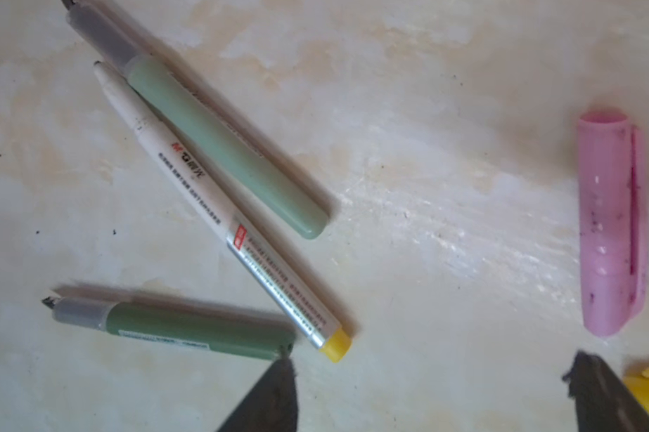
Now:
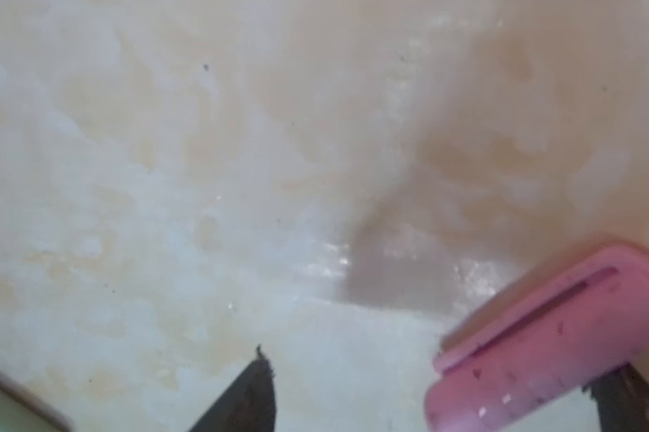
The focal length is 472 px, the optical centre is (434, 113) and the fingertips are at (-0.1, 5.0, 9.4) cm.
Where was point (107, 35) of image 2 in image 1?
out of view
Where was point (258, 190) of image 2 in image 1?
out of view
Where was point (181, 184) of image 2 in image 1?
out of view
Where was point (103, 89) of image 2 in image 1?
out of view
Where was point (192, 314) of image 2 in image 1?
[546, 122]
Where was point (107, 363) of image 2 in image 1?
[414, 153]
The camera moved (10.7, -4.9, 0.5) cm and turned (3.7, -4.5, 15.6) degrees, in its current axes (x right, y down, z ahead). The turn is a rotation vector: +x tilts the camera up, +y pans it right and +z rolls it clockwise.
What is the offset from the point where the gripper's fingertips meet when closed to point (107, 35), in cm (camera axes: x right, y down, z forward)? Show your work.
In image 1: out of view, so can't triangulate
Estimated depth ≈ 11.2 cm
Right of the camera ≈ -7.8 cm
Down from the camera ≈ -1.7 cm
Offset = (right, down, depth) - fingertips = (-7.8, -1.7, 11.2) - (-0.1, 5.0, 9.4) = (-7.7, -6.7, 1.8) cm
Would closing now pinch that exact spot? no
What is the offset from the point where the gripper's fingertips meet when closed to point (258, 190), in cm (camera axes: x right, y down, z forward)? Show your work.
In image 1: out of view, so can't triangulate
Estimated depth ≈ 11.0 cm
Right of the camera = (x - centre x) × depth / focal length = (258 - 434) × 11.0 / 472 = -4.1 cm
Down from the camera = (y - centre y) × depth / focal length = (190 - 113) × 11.0 / 472 = 1.8 cm
Offset = (right, down, depth) - fingertips = (-4.1, 1.8, 11.0) - (-0.1, 5.0, 9.4) = (-4.0, -3.2, 1.6) cm
Would closing now pinch that exact spot? no
